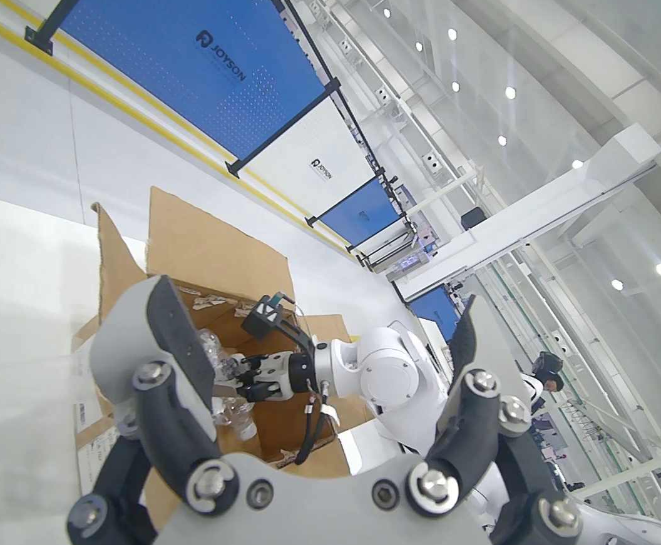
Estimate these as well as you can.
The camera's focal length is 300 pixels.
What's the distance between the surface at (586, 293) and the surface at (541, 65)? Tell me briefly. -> Roughly 16.1 feet in a straight line.
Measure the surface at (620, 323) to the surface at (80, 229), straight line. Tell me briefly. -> The distance is about 29.0 feet.
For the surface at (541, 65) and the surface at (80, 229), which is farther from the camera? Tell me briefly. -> That's the surface at (541, 65).
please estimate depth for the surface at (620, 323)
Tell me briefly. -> 20.2 feet from the camera.
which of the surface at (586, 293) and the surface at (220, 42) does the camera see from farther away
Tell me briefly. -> Looks like the surface at (586, 293).
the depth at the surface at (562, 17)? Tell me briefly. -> It's roughly 17.7 feet from the lens.
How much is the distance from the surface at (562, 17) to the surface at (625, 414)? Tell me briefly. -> It comes to 26.1 feet.
